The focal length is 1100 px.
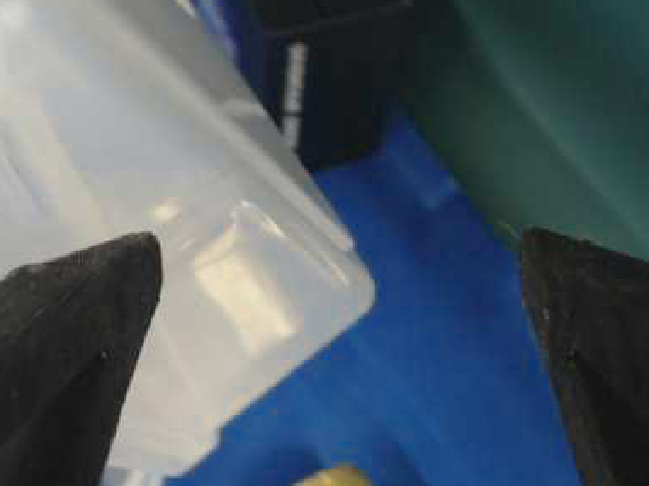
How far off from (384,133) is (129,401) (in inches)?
7.38

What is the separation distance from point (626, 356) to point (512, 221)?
1.057ft

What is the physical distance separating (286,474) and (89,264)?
25.8 cm

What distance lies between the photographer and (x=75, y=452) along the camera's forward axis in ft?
0.41

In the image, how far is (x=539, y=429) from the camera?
391mm

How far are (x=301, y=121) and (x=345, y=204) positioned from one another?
4.4 cm

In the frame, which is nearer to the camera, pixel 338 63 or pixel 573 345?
pixel 573 345

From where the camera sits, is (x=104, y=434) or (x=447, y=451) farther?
(x=447, y=451)

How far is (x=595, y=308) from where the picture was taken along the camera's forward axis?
0.12 meters

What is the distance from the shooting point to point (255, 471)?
0.38 m

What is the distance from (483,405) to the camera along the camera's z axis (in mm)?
396

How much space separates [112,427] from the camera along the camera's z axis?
0.448 feet

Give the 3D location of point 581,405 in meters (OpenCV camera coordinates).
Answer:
(0.031, 0.019, 0.131)

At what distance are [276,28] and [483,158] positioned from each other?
0.11 meters

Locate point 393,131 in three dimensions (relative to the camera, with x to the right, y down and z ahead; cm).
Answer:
(2.9, -4.7, 46.3)

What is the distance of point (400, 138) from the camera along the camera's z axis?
0.46 metres

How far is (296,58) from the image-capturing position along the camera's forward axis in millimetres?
380

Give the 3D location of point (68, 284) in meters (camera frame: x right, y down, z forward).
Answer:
(-0.028, 0.005, 0.123)

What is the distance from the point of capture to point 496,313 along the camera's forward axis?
0.42 m

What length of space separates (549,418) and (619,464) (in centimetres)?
27.7

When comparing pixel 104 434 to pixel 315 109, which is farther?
pixel 315 109
